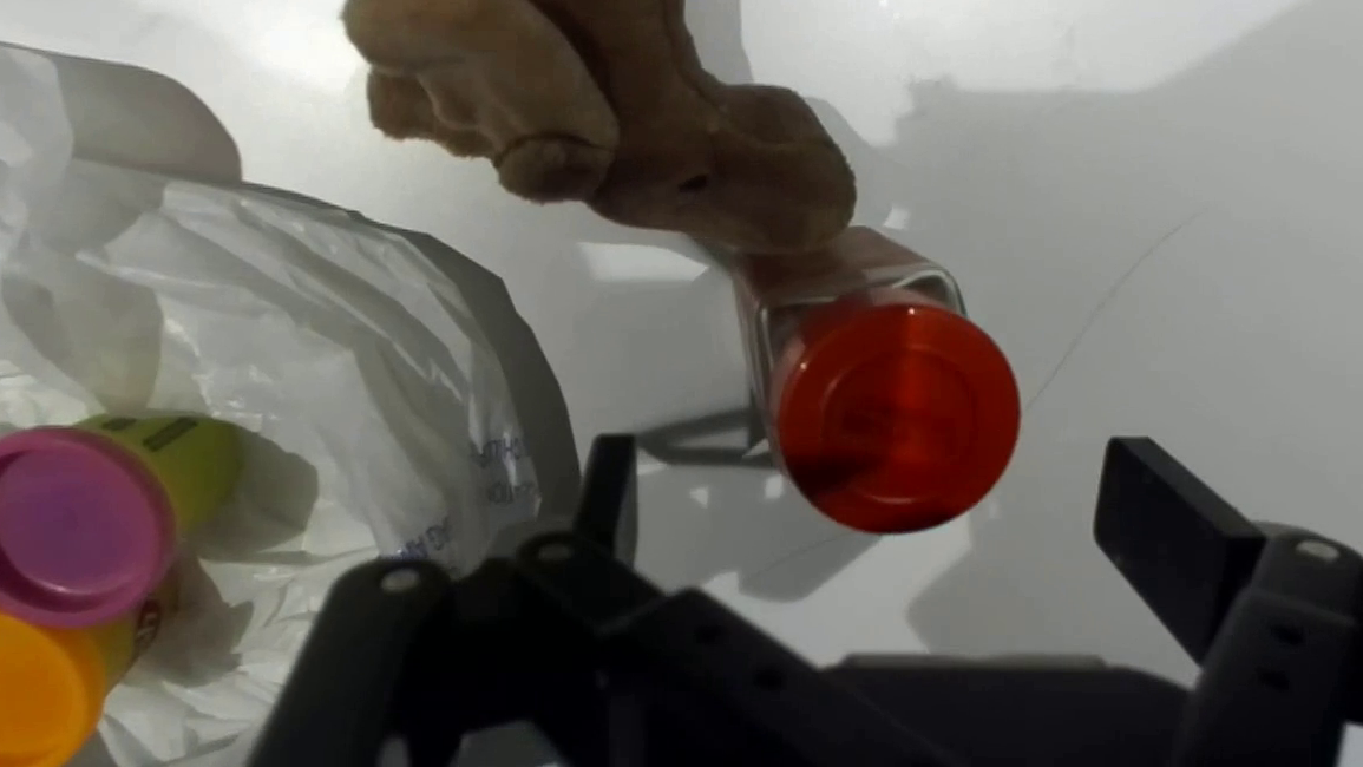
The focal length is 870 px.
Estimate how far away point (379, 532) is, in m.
0.20
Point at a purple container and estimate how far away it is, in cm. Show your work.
Pixel: (61, 520)
Edges: (62, 427), (62, 627)
Apparent size = 627 − 427 = 200 px
Physical size ≈ 5.1 cm
Distance from the camera = focal length × physical size / apparent size = 870 × 5.1 / 200 = 22.2 cm
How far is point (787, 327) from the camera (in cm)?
16.8
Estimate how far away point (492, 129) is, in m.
0.19
